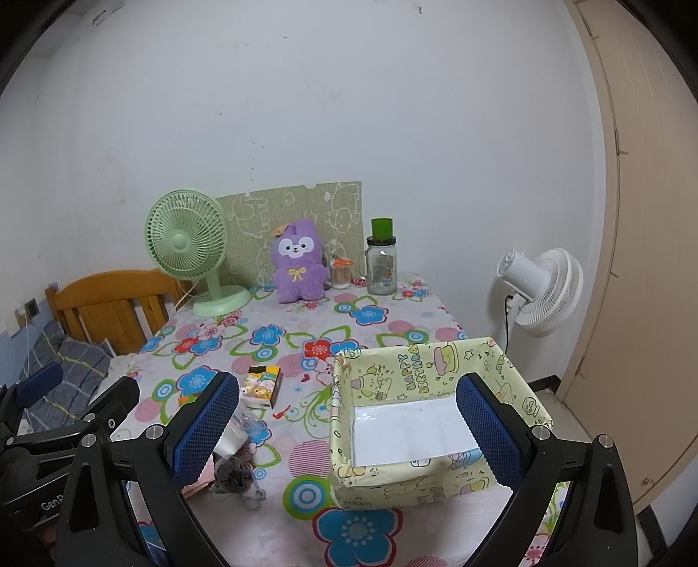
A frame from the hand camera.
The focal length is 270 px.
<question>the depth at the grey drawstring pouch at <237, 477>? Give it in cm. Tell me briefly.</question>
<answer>The grey drawstring pouch at <237, 477> sits about 21.5 cm away.</answer>
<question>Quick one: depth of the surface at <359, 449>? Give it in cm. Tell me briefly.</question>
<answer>The depth is 27.2 cm.</answer>
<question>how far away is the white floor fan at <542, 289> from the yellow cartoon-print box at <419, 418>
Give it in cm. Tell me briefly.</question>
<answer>The distance is about 60.3 cm.</answer>
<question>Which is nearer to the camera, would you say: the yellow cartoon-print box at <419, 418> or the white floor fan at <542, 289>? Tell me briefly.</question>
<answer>The yellow cartoon-print box, by the look of it.</answer>
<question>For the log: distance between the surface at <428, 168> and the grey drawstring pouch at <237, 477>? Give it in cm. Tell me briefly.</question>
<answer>About 80.2 cm.</answer>
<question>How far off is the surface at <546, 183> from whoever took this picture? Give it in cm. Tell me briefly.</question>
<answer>Its depth is about 69.0 cm.</answer>
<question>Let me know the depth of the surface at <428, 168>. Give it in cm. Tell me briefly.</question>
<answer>68.0 cm from the camera.</answer>
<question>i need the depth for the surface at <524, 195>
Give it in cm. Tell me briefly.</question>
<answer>71.0 cm, roughly.</answer>
